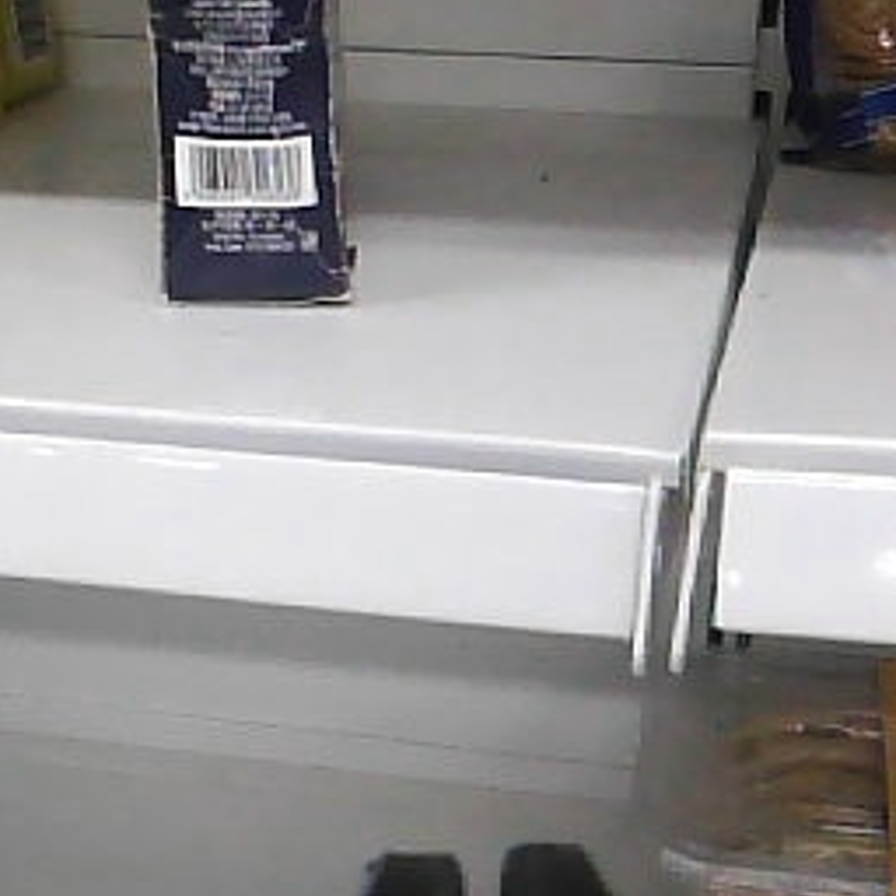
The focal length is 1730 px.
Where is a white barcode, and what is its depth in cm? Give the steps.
Pixel: (218, 173)
Edge pixels: (176, 171), (313, 171)
Apparent size = 313 - 176 = 137 px
Physical size ≈ 3.0 cm
Distance = focal length · physical size / apparent size = 1730 · 3.0 / 137 = 37.9 cm
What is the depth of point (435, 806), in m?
0.752
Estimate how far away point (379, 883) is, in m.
0.108
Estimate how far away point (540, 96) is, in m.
0.637
